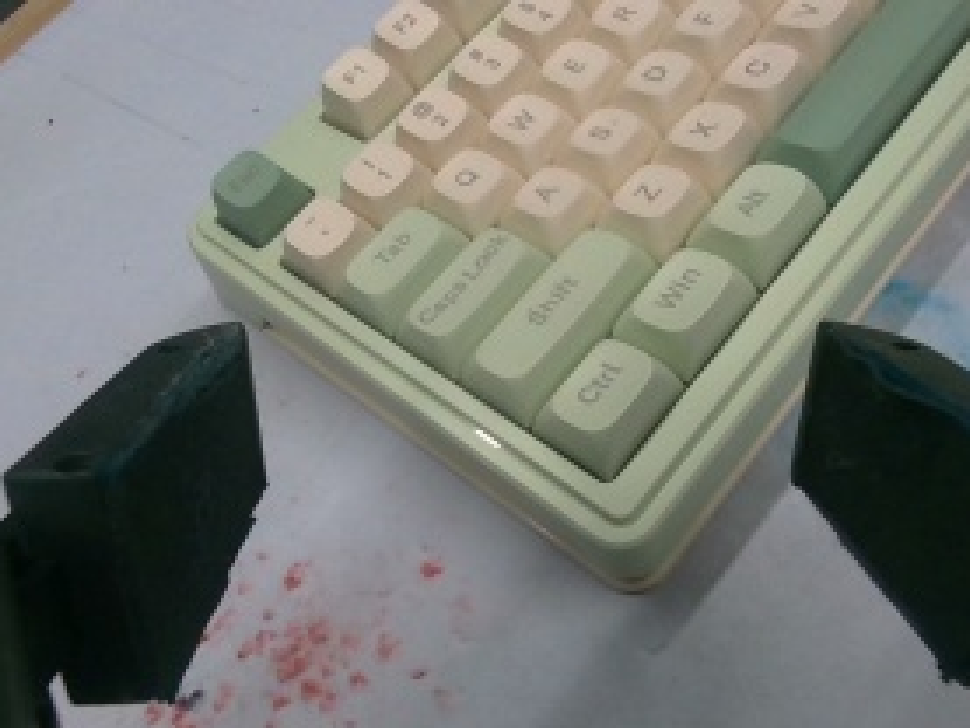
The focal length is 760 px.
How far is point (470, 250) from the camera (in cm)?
15.6
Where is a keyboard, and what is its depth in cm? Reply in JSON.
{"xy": [548, 232], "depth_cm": 15.3}
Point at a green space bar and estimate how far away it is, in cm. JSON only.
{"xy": [838, 127], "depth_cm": 14.4}
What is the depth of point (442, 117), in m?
0.17
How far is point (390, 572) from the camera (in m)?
0.16
